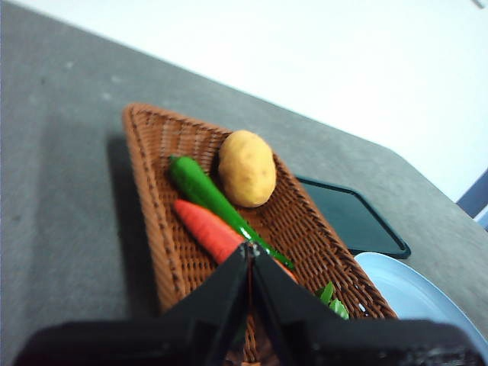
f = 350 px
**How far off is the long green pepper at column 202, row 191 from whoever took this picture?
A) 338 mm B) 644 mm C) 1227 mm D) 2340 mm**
A)

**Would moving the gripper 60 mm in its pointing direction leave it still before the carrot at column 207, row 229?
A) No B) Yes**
B)

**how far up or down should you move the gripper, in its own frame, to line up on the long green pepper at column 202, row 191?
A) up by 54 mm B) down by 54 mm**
B)

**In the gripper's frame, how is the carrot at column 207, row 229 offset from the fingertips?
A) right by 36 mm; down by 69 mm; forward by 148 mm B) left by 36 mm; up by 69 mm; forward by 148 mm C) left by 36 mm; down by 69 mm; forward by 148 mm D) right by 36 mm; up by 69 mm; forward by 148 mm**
C)

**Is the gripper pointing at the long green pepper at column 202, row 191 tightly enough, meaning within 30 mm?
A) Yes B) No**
B)

